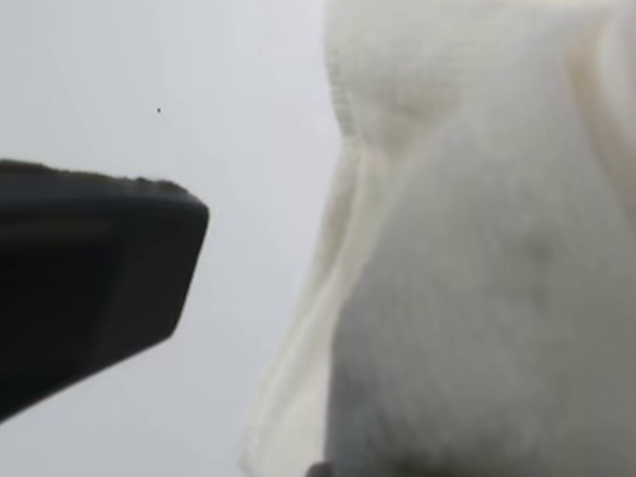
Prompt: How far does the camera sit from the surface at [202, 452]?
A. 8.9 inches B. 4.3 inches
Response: A

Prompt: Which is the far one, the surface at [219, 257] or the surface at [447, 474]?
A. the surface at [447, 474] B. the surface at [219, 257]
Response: B

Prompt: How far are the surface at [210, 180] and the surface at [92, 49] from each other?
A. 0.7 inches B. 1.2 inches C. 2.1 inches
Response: C

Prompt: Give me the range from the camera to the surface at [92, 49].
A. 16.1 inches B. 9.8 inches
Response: B

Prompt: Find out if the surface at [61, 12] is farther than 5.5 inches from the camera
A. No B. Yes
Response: B

